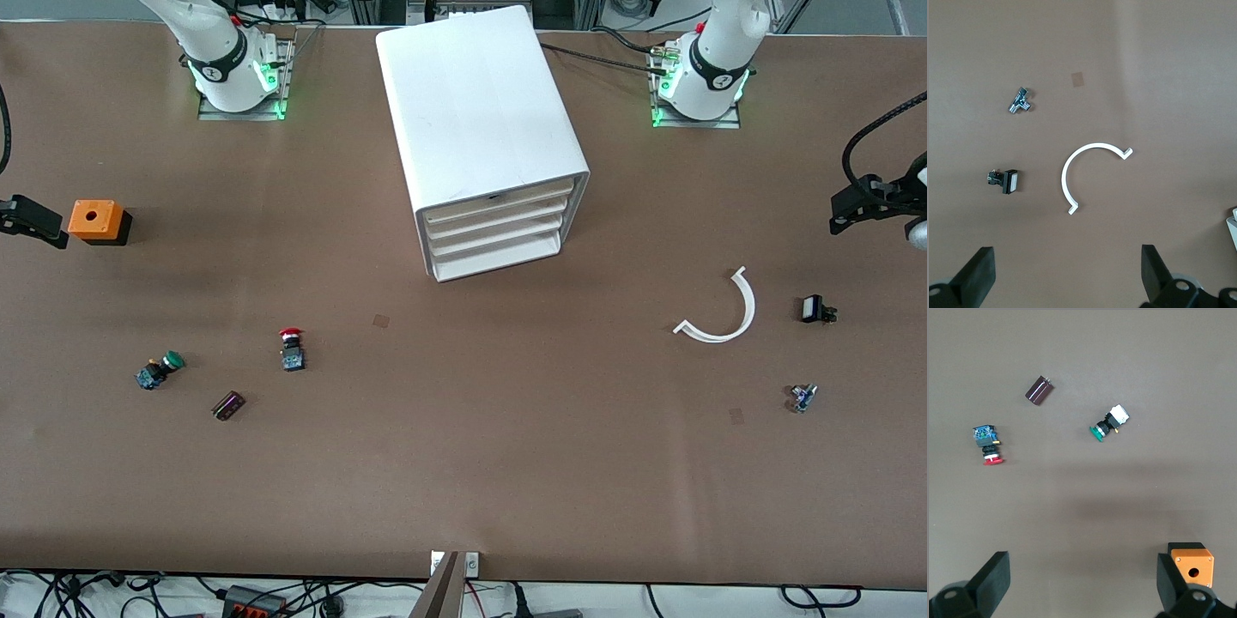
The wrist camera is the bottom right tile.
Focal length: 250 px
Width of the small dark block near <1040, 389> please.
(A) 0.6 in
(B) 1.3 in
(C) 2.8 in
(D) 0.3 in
(B) 1.3 in
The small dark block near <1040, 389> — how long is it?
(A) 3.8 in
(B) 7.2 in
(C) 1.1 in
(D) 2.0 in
(D) 2.0 in
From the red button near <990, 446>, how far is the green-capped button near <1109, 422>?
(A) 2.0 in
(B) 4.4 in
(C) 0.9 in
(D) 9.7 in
(D) 9.7 in
